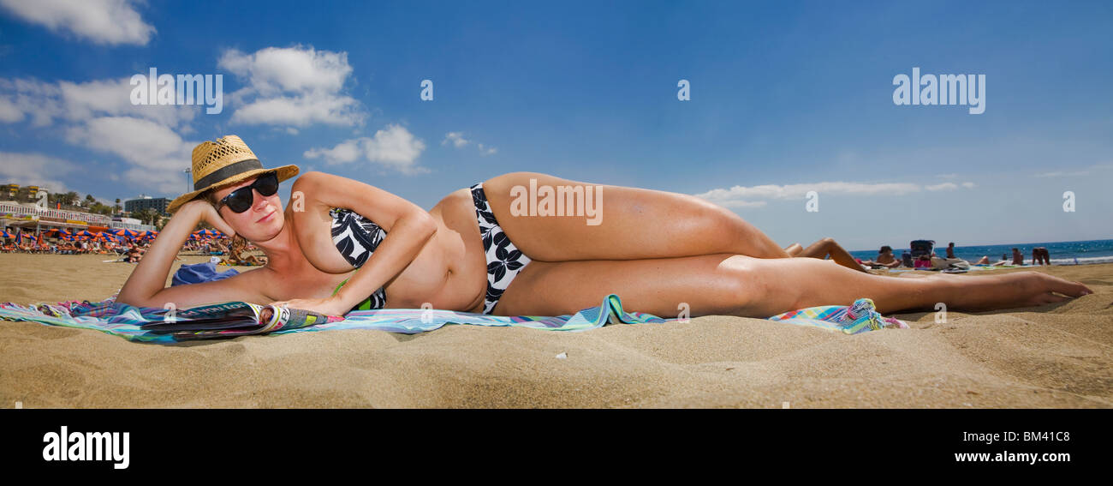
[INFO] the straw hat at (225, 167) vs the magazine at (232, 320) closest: magazine
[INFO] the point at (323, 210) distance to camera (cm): 108.4
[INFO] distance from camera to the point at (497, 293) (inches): 45.0
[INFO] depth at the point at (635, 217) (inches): 38.9
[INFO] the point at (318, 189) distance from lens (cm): 106.4
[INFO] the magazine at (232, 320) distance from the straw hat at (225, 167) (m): 0.360
